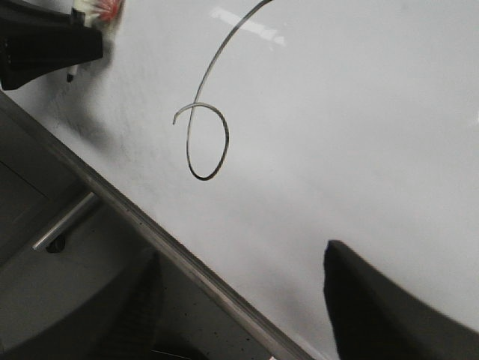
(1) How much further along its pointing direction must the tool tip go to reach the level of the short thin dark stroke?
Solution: 16.0 cm
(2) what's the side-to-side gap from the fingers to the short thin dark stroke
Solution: 3.1 cm to the left
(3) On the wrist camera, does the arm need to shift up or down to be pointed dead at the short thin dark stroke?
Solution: up
